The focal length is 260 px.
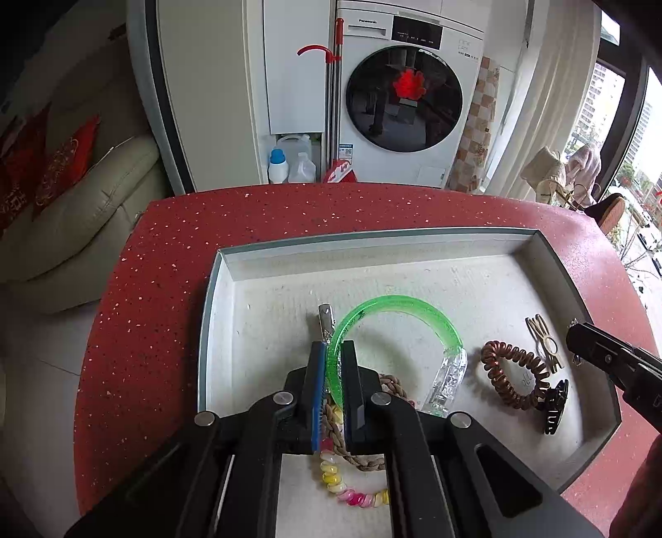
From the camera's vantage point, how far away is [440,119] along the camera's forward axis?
0.870 metres

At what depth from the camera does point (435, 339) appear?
164 mm

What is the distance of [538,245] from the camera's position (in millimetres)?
195

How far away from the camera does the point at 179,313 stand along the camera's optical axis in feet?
0.571

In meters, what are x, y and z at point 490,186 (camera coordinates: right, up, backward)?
(0.790, 0.482, -1.042)

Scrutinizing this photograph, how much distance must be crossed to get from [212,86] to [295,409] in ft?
2.659

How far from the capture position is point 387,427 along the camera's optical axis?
0.067 metres

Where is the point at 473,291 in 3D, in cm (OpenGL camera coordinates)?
(11.5, -0.7, -18.8)

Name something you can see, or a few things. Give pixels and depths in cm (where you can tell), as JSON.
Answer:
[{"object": "tray", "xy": [414, 242], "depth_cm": 18.6}, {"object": "green bangle", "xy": [397, 308]}]

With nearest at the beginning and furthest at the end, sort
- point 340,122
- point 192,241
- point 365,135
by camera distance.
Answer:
point 192,241, point 340,122, point 365,135

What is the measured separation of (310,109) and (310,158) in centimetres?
22.1

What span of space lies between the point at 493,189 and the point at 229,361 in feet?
4.391

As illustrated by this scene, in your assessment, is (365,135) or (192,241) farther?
(365,135)

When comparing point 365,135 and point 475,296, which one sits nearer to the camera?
point 475,296

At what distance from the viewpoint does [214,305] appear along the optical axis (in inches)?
5.70

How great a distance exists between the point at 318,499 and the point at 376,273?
162 millimetres

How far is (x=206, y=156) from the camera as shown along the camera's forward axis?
69.9cm

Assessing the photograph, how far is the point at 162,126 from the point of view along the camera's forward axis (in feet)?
1.880
